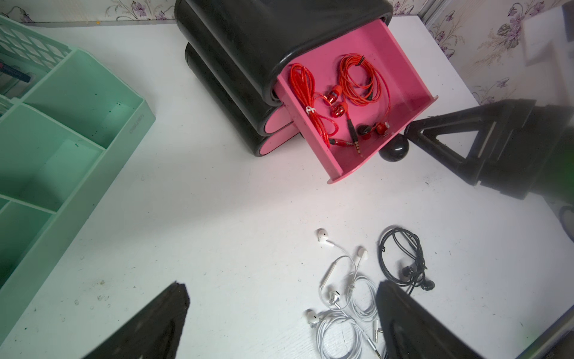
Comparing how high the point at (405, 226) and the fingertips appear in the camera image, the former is higher.
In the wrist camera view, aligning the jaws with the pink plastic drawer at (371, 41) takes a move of 114 millimeters to the right and 117 millimeters up.
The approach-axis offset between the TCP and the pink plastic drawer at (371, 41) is 242 millimeters.
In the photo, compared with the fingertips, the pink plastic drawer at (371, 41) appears higher.
